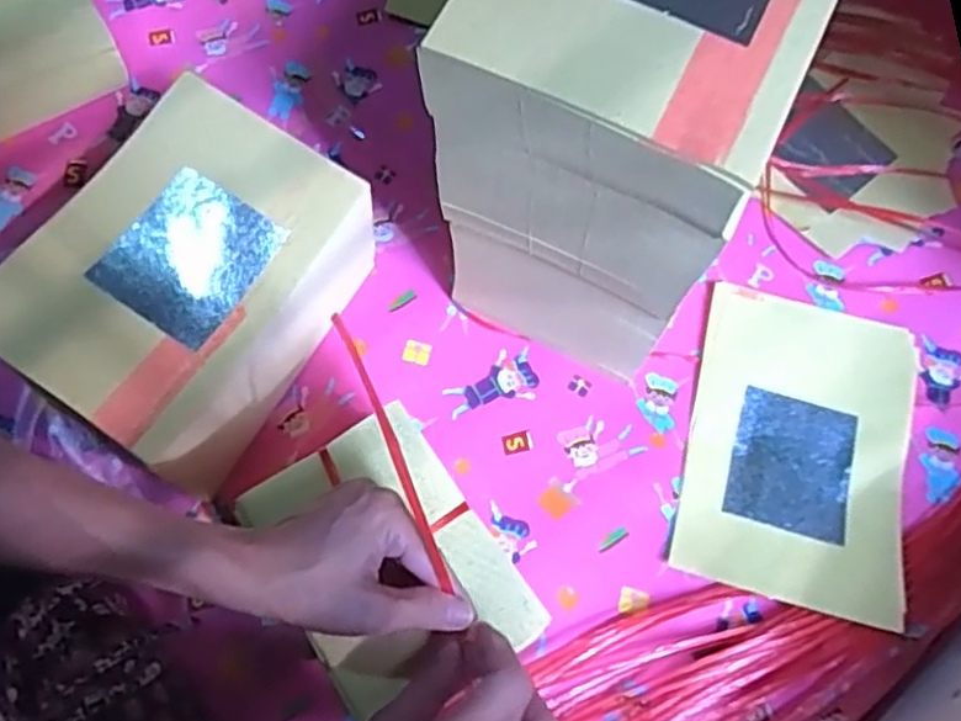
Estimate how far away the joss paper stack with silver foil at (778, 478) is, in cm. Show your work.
Edge pixels: (834, 311), (787, 605)
Real size ≈ 23.0 cm
Size in pixels = sqrt((834 - 787)^2 + (605 - 311)^2) = 298 px
Focal length ≈ 790 px
Depth = focal length * real size / size in pixels = 790 * 23.0 / 298 = 61.0 cm
